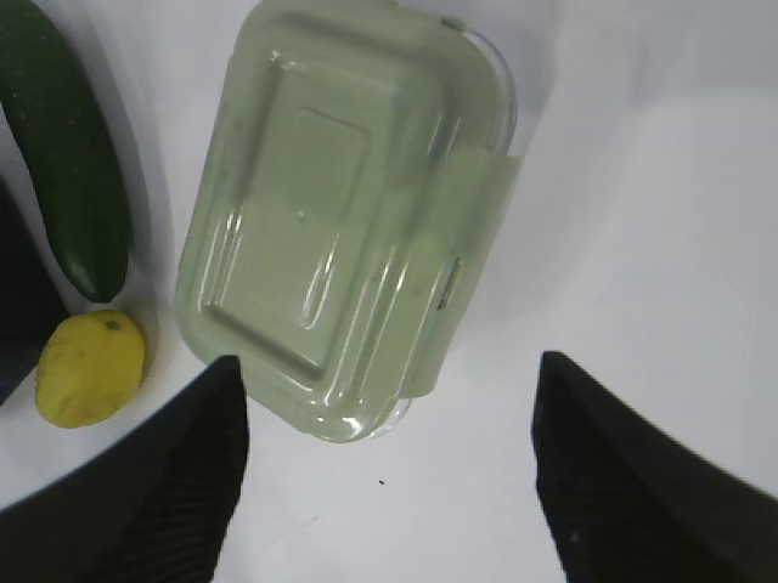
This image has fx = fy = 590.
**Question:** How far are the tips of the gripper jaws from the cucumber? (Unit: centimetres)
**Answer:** Around 23.6 cm to the cucumber.

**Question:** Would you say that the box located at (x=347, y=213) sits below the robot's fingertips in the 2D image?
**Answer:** No.

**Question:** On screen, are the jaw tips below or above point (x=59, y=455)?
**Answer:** In the frame, the jaw tips are above point (x=59, y=455).

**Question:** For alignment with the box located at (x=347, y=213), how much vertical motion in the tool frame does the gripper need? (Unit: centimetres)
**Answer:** I'd say 1.3 cm up.

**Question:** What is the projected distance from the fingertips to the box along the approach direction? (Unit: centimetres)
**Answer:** 7.5 cm along the approach axis.

